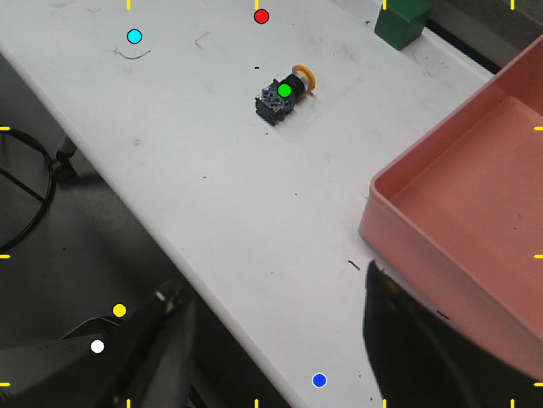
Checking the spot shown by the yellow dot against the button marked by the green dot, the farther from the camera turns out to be the spot shown by the yellow dot.
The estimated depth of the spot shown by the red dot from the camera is 61.3 cm.
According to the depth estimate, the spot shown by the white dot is 8.2 cm from the camera.
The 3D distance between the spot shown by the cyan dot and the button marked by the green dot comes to 23.3 cm.
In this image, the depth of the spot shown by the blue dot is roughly 40.2 cm.
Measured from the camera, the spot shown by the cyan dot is 58.3 cm away.
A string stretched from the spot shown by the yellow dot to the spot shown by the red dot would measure 86.3 cm.
